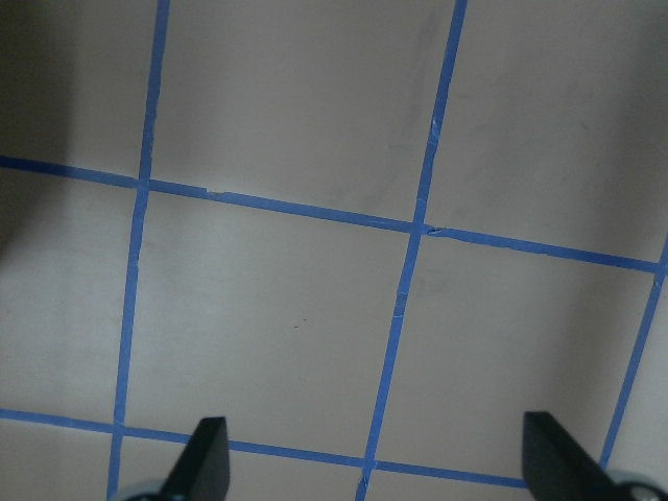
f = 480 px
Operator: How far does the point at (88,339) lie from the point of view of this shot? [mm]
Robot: Roughly 452 mm.
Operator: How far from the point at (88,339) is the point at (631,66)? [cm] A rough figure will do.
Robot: Roughly 56 cm in a straight line.
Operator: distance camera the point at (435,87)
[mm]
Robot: 425 mm, roughly.
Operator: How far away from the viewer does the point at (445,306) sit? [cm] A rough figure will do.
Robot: Roughly 46 cm from the viewpoint.
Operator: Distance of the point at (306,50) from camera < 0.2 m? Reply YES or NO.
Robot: NO.
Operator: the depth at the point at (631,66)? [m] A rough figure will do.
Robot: The point at (631,66) sits about 0.43 m away.
